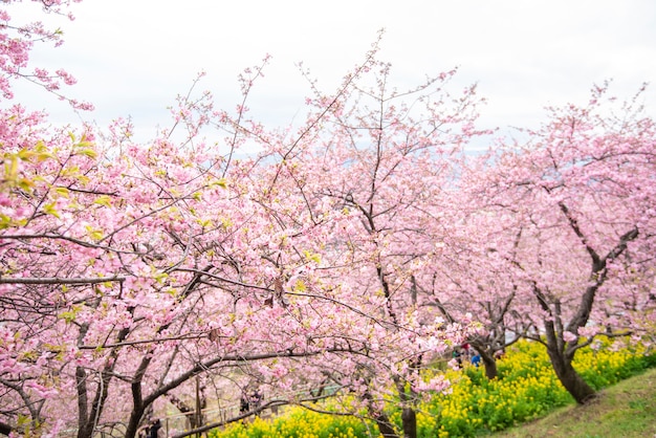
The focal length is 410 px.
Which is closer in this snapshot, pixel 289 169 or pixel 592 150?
pixel 289 169

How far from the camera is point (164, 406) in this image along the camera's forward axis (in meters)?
12.9

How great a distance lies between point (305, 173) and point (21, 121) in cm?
331

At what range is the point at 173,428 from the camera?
13914mm

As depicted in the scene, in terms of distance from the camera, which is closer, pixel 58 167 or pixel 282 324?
pixel 58 167

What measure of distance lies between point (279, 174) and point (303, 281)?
1.73m

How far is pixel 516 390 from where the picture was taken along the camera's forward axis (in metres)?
10.4

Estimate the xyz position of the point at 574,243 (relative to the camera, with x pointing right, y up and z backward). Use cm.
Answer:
(520, -52, -870)

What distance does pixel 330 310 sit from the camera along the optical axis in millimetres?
4102

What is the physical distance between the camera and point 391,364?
369 centimetres

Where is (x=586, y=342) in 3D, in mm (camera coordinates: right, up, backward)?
(5227, -2492, -8359)

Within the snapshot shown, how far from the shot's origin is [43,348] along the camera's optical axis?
10.5 ft

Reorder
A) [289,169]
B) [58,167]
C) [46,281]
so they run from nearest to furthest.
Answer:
1. [46,281]
2. [58,167]
3. [289,169]

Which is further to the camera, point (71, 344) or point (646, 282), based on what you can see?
point (646, 282)

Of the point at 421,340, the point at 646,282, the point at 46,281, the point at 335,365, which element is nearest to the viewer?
the point at 46,281

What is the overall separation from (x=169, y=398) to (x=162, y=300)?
9401mm

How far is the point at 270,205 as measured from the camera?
3.95 m

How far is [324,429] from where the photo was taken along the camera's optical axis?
355 inches

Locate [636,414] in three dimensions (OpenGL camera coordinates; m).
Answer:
(5.99, -3.79, -8.02)

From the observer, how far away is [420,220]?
7.62 m

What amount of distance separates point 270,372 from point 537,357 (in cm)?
1242

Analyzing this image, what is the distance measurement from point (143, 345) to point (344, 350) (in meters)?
1.95

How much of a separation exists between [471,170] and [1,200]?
1172 centimetres
